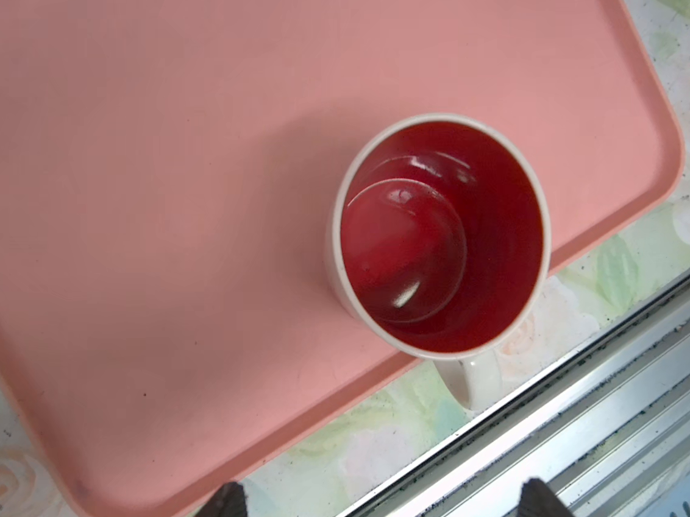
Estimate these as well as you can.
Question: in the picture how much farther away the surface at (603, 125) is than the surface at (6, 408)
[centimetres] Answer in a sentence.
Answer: In this image, the surface at (603, 125) is behind the surface at (6, 408) by roughly 3.4cm.

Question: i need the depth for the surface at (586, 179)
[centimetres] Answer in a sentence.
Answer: By my estimate, the surface at (586, 179) is 24.1cm from the camera.

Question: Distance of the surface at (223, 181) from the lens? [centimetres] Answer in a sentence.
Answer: Relative to the camera, the surface at (223, 181) sits at a depth of 22.3cm.

